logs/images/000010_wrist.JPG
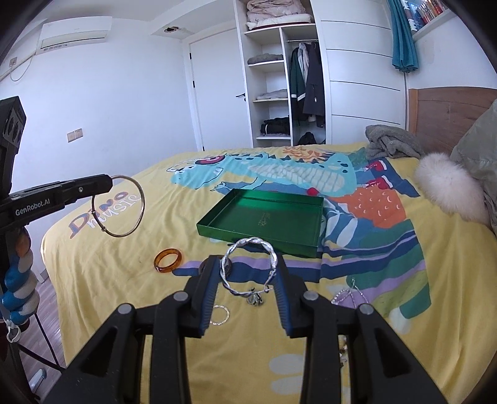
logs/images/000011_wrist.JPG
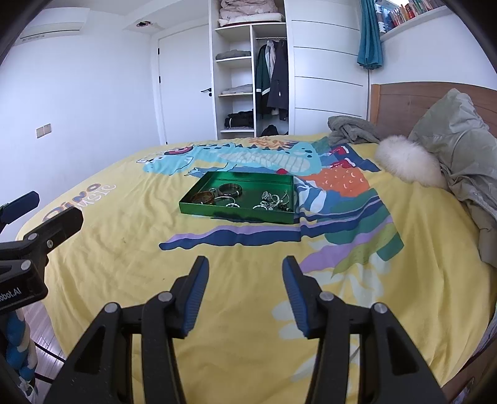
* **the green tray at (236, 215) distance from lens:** 0.471 m.
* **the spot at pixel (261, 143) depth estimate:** 1.128 m.
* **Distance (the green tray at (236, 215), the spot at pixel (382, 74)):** 1.564 m.
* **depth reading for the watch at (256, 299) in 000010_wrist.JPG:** 0.317 m.
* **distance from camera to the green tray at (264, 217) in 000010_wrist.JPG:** 0.532 m.
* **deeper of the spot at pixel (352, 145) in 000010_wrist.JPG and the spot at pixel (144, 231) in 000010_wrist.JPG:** The spot at pixel (352, 145) in 000010_wrist.JPG.
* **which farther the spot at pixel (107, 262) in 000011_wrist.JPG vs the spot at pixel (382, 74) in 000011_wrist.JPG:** The spot at pixel (382, 74) in 000011_wrist.JPG.
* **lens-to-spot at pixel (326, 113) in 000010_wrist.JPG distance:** 1.347 m.
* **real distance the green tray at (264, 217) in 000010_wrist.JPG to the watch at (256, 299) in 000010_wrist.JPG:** 0.259 m.
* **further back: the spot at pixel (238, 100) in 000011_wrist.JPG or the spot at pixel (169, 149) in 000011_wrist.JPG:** The spot at pixel (238, 100) in 000011_wrist.JPG.
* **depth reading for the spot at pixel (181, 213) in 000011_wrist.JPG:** 0.507 m.
